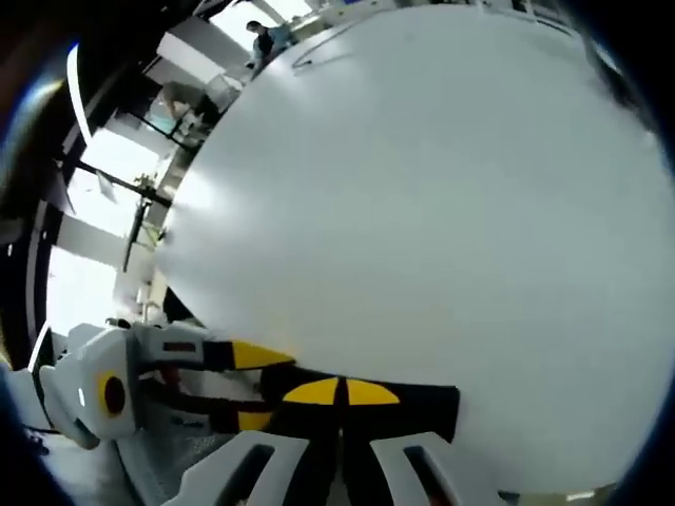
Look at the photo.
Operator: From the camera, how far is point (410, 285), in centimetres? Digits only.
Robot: 14.0
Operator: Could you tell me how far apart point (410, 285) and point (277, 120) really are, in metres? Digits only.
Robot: 0.366
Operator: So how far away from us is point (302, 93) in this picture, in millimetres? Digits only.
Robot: 317
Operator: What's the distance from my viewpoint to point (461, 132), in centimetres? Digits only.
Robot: 14.5
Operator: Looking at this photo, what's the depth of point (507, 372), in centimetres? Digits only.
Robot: 9.4
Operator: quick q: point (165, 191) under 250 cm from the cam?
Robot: Yes.
